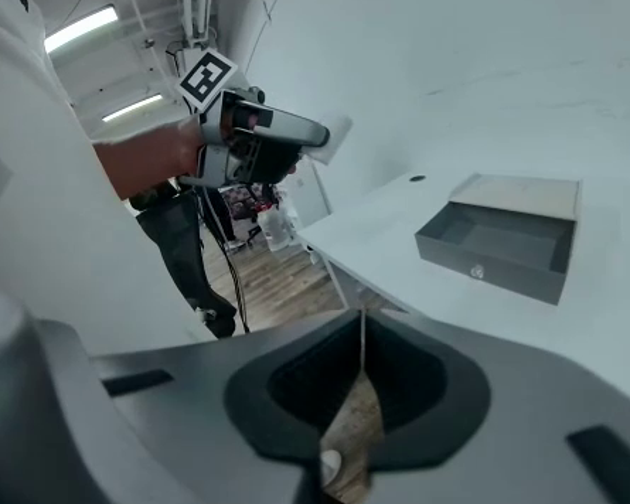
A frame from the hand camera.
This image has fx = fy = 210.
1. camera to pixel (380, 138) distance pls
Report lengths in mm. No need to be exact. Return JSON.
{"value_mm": 848}
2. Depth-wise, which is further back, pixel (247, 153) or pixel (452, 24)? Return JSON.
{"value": "pixel (452, 24)"}
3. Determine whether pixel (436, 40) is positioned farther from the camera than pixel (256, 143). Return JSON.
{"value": true}
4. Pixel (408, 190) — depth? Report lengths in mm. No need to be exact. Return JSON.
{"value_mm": 617}
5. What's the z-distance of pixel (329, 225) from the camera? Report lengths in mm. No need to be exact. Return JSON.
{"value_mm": 615}
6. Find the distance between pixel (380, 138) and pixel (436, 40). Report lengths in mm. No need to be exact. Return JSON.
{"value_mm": 486}
